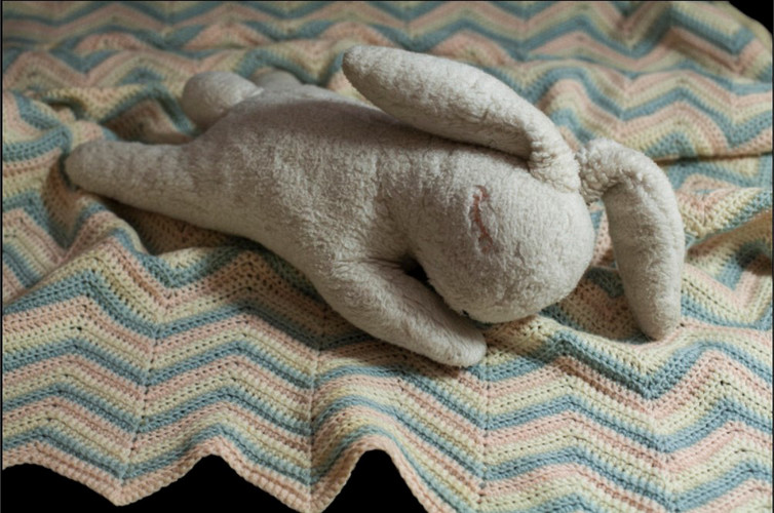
the stuffed bunny actual length ... 33 centimetres.
the stuffed bunny camera range ... 62 centimetres.
